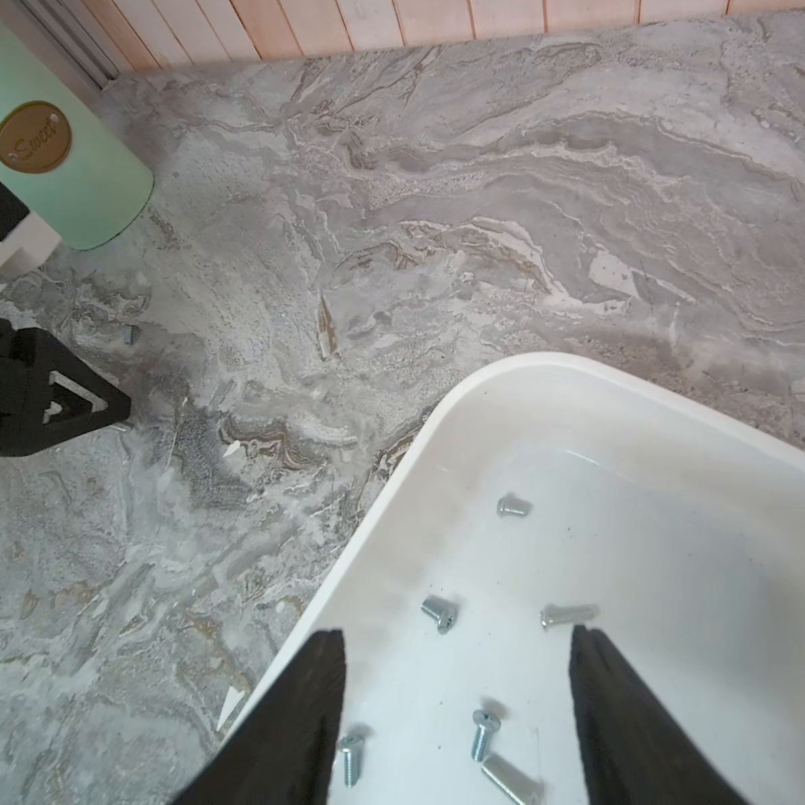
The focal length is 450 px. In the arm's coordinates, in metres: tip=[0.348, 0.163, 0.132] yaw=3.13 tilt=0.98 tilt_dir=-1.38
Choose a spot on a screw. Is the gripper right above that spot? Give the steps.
Screw: pixel (488, 725)
Spot straight below the gripper: (541, 653)
Gap right in the picture ≈ -0.024 m
Gap up in the picture ≈ -0.025 m
Picture right, in the arm's axes = (cos(yaw), sin(yaw)) = (cos(3.13), sin(3.13)) = (-1.000, 0.012)
Picture up, in the arm's axes = (-sin(yaw), cos(yaw)) = (-0.012, -1.000)
Move = gap right · picture right + gap up · picture up = -0.024 · (-1.000, 0.012) + (-0.025) · (-0.012, -1.000) = (0.024, 0.025) m
Goal = tip + move = (0.348, 0.163) + (0.024, 0.025) = (0.372, 0.188) m
Length of the move = √(0.024² + 0.025²) = 0.035 m
Lined up (within 0.02 m)? 0.035 ≥ 0.02, so no
